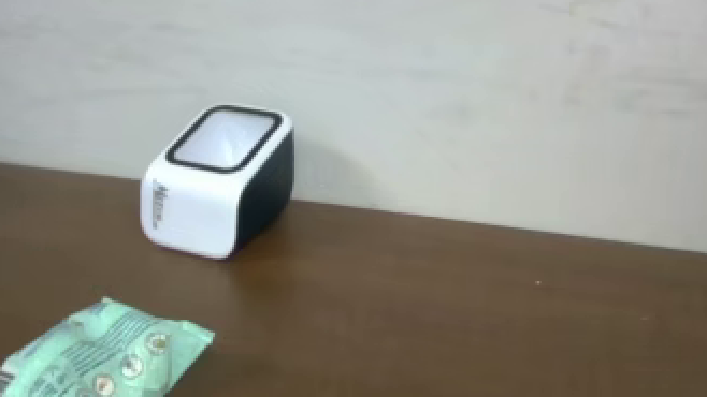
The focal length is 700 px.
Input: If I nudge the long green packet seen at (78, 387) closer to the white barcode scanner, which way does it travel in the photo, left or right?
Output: right
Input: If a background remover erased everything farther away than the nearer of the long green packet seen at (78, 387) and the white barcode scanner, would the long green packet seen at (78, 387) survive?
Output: yes
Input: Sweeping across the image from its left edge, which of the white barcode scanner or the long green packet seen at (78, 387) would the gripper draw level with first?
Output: the long green packet
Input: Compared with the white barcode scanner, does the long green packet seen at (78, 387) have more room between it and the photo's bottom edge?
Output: no
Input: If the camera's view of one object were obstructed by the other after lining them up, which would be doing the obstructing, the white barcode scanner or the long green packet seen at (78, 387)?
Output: the long green packet
